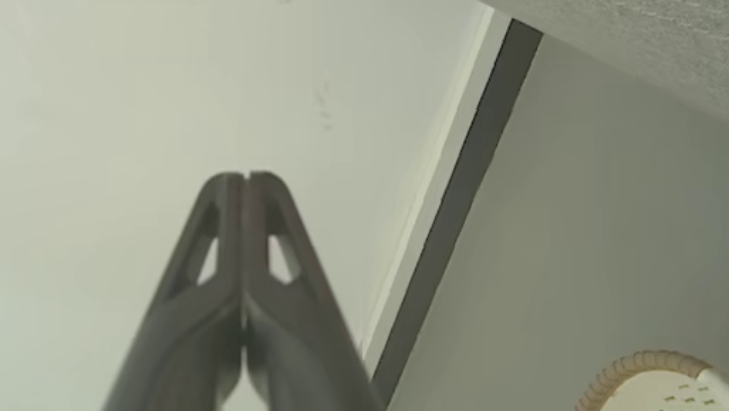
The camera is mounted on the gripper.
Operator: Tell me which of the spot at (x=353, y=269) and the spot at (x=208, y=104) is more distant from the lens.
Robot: The more distant is the spot at (x=353, y=269).
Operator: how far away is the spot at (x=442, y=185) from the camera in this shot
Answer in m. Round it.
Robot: It's roughly 0.78 m from the lens.
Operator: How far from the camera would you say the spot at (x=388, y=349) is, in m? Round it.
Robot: Close to 0.89 m.
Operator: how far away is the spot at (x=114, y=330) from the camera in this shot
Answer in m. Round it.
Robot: 0.76 m, roughly.
